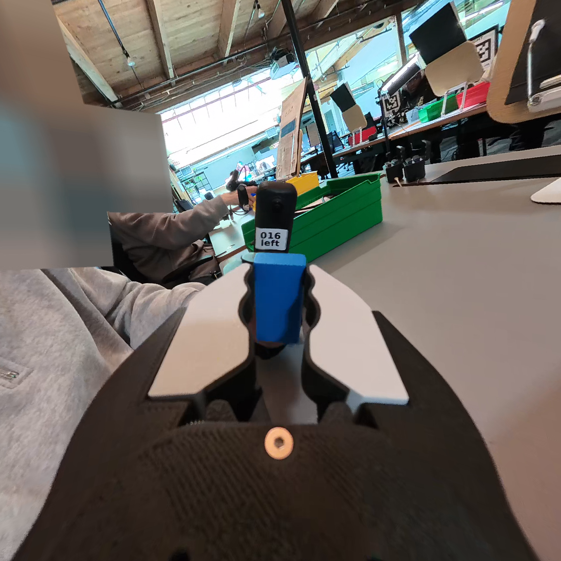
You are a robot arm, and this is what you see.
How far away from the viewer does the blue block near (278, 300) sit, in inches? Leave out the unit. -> 5.7
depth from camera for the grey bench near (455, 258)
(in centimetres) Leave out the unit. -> 32.3
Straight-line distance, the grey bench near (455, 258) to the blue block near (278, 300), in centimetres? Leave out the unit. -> 30.3
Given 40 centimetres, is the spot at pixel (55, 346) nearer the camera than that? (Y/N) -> Y.
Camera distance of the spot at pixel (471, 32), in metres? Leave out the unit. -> 4.850
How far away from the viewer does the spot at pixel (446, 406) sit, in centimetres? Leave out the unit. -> 6.2
